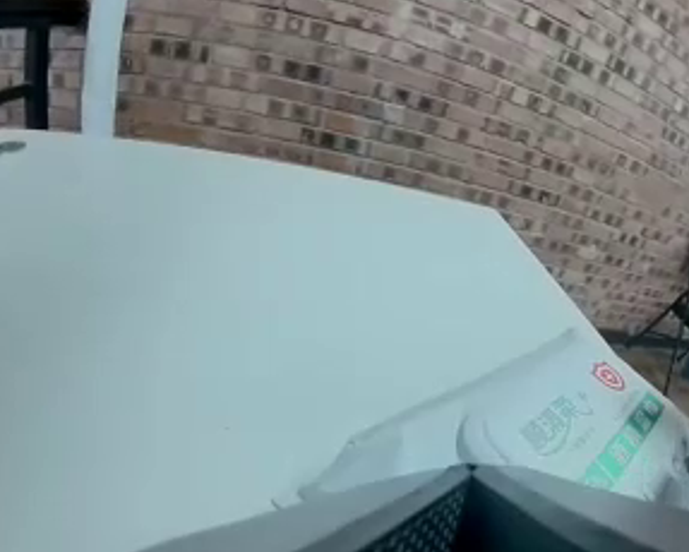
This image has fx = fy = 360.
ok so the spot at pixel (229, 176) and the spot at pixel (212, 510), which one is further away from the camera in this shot The spot at pixel (229, 176)
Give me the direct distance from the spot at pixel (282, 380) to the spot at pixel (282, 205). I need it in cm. About 24.0 cm
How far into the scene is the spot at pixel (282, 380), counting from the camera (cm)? About 21.8 cm
